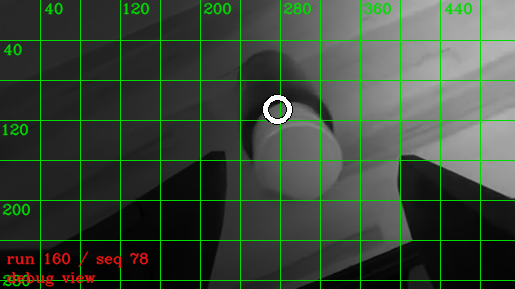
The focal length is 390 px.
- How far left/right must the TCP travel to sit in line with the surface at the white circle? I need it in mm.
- 10 millimeters to the left, more or less.
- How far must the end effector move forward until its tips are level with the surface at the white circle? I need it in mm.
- 25 millimeters in the pointing direction.
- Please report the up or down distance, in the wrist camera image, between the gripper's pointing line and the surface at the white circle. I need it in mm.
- A correction of 8 millimeters up.
